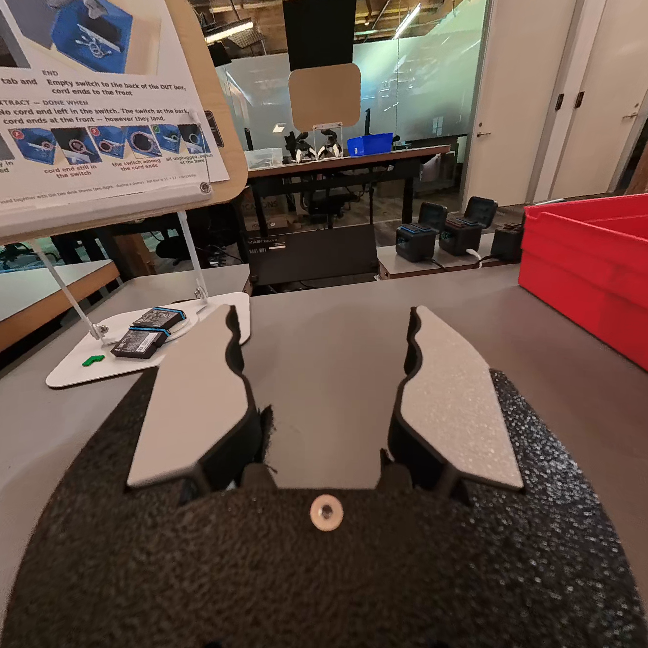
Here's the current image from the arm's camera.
1. Work out whether the surface at (394, 116) or the red bin at pixel (589, 273) is the more distant one.
the surface at (394, 116)
2. Relative to the camera, is the tilted instruction sheet at pixel (98, 115) nearer than the surface at (185, 112)?
yes
3. How far is the bare grey table at pixel (326, 350) from me, looking through this camera? (Unit: millimeters) Roughly is fine. Spell it out.
three hundred two millimetres
4. Calculate the distance from the bare grey table at pixel (326, 350) to the surface at (56, 430). (Unit: millimeters) Roughly is fine. Spell it out.
two hundred fifty-eight millimetres
5. How far back from the lens is the surface at (391, 376)? (Unit: millimeters) Roughly is fine. Spell it out.
two hundred fifty-eight millimetres
